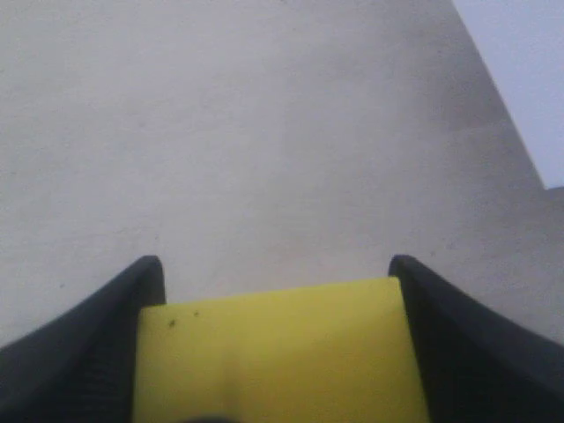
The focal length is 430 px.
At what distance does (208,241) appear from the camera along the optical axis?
0.18 m

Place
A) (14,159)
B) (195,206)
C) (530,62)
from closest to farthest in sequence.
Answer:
1. (530,62)
2. (195,206)
3. (14,159)

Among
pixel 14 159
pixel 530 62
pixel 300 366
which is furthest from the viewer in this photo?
pixel 14 159

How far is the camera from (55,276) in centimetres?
18.3

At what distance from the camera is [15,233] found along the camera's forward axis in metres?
0.20

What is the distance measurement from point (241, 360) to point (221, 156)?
0.381ft

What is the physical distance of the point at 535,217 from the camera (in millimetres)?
170

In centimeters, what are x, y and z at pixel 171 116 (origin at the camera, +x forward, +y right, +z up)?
(21.8, -5.5, 3.8)

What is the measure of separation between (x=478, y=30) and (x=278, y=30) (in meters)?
0.11

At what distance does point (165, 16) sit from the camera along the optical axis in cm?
25.7

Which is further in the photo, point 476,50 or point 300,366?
point 476,50

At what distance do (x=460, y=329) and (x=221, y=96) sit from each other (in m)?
0.17

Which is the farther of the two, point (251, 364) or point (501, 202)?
point (501, 202)

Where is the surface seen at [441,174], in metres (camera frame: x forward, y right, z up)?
(0.184, 0.068, 0.008)

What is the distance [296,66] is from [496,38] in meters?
0.09

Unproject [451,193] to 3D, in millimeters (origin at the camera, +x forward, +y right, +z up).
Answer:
(179, 70, -1)

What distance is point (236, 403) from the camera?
0.10m

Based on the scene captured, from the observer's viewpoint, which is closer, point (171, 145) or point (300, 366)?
point (300, 366)

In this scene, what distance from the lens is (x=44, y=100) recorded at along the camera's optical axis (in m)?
0.23

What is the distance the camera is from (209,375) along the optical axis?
102 millimetres

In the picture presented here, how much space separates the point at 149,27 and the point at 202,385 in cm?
21.4

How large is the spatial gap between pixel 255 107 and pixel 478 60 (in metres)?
0.11

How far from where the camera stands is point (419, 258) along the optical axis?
0.17 m
